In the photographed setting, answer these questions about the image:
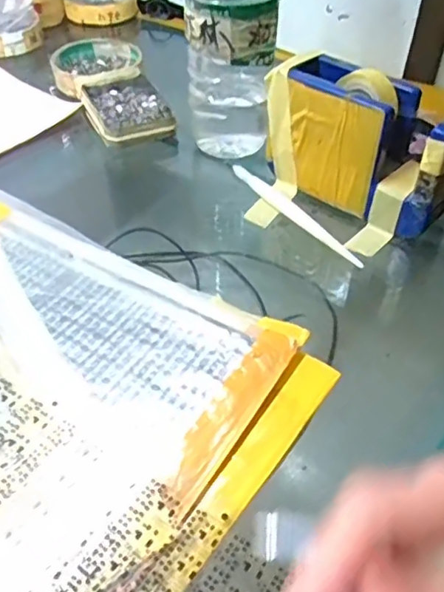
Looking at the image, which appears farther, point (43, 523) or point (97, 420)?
point (97, 420)

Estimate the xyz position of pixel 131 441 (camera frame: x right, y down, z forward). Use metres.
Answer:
(-0.042, 0.068, 0.262)

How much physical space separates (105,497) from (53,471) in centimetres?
2.7

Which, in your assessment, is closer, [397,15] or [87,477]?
[87,477]

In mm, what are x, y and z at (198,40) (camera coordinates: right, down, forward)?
(-16, -177, 396)

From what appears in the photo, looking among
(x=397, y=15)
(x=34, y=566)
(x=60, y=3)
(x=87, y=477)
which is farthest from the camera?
(x=60, y=3)

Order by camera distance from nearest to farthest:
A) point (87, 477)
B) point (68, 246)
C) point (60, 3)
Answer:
point (87, 477), point (68, 246), point (60, 3)

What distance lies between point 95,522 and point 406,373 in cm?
36.4

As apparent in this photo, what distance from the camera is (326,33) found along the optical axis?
572 millimetres

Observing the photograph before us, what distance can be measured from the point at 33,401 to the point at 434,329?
0.401 m

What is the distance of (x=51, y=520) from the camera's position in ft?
0.772

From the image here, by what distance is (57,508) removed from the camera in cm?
23.9

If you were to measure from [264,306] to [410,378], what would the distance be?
15.9cm

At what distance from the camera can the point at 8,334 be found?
12.21 inches

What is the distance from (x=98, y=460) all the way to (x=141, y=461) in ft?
0.063

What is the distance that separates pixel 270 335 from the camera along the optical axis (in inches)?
12.01

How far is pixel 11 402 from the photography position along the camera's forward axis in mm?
278

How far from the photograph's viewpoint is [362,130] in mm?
356

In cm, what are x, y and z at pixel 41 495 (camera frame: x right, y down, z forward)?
(-7.7, 8.5, 24.3)

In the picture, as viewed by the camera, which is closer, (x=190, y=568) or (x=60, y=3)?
(x=190, y=568)

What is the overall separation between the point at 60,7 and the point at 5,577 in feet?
2.109

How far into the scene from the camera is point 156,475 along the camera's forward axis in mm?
250

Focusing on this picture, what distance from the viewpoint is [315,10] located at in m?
0.567
